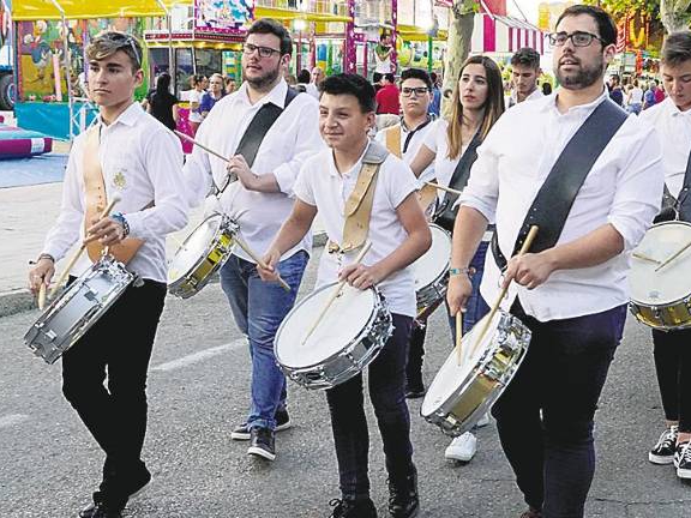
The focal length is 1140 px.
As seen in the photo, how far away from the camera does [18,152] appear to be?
18.9m

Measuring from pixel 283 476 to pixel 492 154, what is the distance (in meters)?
1.89

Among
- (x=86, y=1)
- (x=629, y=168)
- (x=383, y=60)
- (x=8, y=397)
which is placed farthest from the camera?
(x=383, y=60)

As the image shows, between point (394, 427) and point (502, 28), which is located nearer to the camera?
point (394, 427)

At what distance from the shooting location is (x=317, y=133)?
5158 millimetres

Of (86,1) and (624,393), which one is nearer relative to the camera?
(624,393)

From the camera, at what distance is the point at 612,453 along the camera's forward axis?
515cm

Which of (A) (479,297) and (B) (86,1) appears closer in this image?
(A) (479,297)

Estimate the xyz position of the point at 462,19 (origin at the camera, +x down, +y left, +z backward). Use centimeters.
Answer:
(-344, -168, -1627)

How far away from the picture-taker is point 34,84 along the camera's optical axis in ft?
74.7

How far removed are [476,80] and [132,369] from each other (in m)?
2.26

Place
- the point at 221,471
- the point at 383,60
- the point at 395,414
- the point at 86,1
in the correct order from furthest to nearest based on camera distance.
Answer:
the point at 383,60 → the point at 86,1 → the point at 221,471 → the point at 395,414

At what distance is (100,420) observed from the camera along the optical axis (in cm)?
419

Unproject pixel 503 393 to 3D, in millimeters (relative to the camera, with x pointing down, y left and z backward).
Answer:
(431, -504, -3613)

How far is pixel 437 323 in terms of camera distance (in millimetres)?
8063

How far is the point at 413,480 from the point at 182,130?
18071mm

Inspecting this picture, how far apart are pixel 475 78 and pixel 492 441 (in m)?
1.73

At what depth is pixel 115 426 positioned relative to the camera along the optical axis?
13.9 ft

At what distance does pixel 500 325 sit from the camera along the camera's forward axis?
3266 mm

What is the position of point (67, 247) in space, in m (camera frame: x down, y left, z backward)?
(-0.04, 1.05, -4.30)

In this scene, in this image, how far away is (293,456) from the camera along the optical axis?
5.08m

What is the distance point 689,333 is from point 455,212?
51.0 inches

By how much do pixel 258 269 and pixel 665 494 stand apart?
190cm
